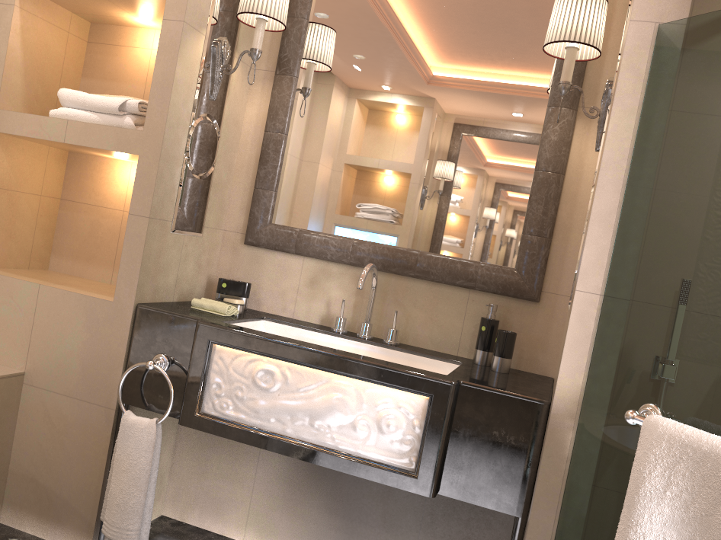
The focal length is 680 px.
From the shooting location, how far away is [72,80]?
269 centimetres

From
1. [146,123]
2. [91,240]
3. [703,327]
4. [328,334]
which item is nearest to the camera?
[146,123]

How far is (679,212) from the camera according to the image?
12.5 feet

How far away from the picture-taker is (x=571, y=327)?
5.16 ft

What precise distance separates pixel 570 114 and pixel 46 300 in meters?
1.88

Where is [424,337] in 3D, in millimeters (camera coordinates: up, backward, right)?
(-244, -2428, 229)

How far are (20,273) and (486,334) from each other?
171 cm

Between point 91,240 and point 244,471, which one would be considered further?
point 91,240

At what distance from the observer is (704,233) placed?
378 centimetres

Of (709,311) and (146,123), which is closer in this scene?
(146,123)

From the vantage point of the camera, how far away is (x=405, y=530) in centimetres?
235

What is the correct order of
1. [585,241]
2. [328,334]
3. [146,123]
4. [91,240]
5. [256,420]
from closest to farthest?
[585,241] → [256,420] → [146,123] → [328,334] → [91,240]

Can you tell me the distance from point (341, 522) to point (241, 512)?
0.39 meters

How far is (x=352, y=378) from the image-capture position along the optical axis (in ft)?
6.43

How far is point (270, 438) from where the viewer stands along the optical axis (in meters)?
2.01

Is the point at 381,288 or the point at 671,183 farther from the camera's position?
the point at 671,183

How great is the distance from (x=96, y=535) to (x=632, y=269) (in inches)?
111

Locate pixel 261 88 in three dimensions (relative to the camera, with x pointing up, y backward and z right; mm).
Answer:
(705, -2636, -384)

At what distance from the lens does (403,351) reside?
2314mm

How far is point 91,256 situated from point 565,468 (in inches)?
78.4

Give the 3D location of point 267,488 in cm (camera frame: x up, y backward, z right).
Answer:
(-81, -251, -35)

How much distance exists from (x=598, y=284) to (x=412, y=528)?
123 cm

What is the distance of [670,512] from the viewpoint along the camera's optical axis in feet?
4.01
